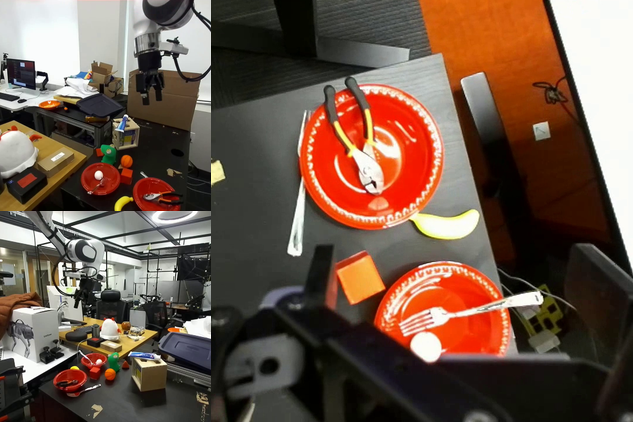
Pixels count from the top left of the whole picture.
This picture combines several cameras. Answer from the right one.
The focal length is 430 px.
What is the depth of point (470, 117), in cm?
138.1
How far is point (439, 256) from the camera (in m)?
0.599
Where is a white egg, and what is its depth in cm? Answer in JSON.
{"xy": [426, 346], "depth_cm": 58.1}
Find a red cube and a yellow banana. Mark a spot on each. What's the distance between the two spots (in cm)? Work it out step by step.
Red cube: pixel (360, 277), depth ~ 53.8 cm
Yellow banana: pixel (448, 225), depth ~ 57.2 cm
Gap in the image plane ~ 13.3 cm
Depth gap = 57.2 - 53.8 = 3.4 cm
Total distance = sqrt(gap in the image plane**2 + depth gap**2) = sqrt(13.3**2 + 3.4**2) = 13.7 cm
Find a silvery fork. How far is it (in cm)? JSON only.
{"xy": [438, 316], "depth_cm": 57.7}
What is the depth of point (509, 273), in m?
1.412
